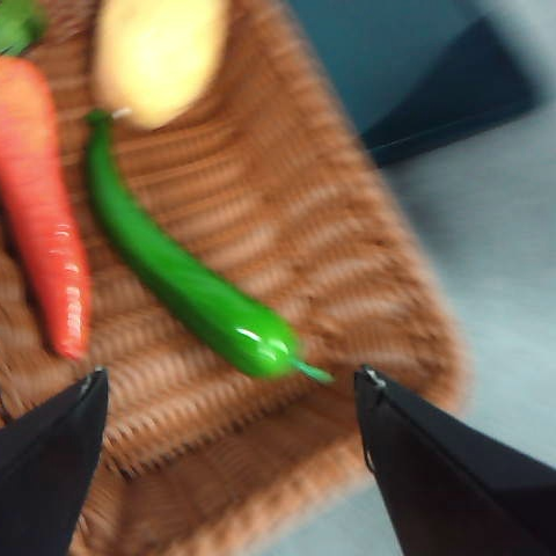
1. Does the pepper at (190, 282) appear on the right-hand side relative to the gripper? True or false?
false
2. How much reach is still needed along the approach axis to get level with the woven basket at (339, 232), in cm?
About 13.9 cm along the axis.
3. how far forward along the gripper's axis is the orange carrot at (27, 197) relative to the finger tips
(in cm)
11.5 cm in the pointing direction.
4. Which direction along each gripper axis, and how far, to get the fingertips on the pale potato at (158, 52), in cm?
In the gripper's own frame, the offset from the fingertips to the pale potato at (158, 52) is 3.5 cm to the left, 8.4 cm up and 15.0 cm forward.
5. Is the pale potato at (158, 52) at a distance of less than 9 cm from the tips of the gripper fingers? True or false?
false
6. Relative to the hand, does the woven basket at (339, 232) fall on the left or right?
Right, that's it.
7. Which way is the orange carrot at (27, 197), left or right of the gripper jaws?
Left, no doubt.
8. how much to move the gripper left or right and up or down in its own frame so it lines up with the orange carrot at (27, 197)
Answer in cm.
Move the gripper 9.1 cm to the left and 2.4 cm up.
